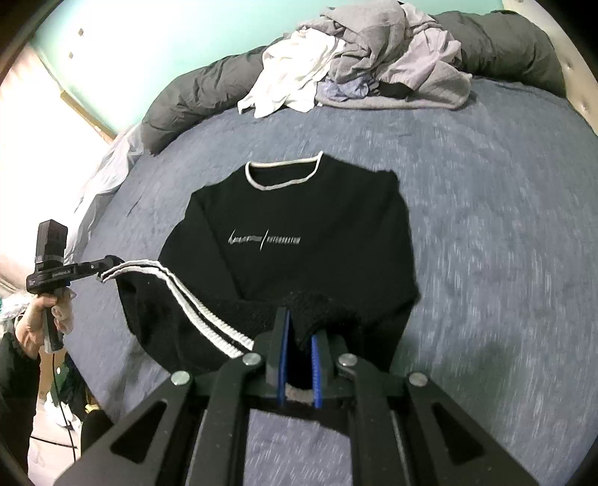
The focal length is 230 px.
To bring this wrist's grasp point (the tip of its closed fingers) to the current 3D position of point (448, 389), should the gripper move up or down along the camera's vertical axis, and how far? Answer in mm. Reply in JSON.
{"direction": "down", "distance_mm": 101}

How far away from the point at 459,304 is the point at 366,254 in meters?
0.129

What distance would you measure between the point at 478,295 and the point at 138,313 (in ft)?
1.377

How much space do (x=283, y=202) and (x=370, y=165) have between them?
0.160 m

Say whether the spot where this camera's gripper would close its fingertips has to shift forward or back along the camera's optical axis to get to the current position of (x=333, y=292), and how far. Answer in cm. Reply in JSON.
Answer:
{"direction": "forward", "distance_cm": 13.9}

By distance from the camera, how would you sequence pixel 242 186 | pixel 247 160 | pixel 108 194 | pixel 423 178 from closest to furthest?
pixel 423 178 → pixel 242 186 → pixel 247 160 → pixel 108 194

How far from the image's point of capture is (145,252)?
49.7 cm

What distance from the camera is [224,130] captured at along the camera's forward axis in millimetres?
648

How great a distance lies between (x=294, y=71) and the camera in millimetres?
482

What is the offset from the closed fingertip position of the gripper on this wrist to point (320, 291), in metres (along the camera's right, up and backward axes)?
(0.025, -0.004, -0.147)

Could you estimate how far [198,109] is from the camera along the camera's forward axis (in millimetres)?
722

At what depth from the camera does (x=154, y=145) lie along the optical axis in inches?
32.72

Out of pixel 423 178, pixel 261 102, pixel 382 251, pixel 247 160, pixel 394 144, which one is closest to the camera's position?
pixel 382 251

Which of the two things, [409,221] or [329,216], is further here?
[329,216]

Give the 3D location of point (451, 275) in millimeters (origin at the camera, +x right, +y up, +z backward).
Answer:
(179, -21, -227)

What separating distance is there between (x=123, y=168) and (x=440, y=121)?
145.5 centimetres

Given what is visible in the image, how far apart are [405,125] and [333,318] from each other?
439 mm

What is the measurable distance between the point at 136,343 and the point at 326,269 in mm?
428

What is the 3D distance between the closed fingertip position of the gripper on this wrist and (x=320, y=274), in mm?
161

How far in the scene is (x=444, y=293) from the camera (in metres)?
0.223

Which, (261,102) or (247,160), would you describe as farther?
(261,102)

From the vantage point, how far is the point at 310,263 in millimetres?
302

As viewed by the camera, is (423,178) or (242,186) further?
(242,186)

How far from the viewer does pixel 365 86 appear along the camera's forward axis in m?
0.413

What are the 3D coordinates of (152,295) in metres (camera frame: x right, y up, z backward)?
(-0.172, -0.045, -0.228)

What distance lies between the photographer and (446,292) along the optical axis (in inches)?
8.76

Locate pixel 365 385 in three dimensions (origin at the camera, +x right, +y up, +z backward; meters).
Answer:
(0.022, -0.042, -0.065)
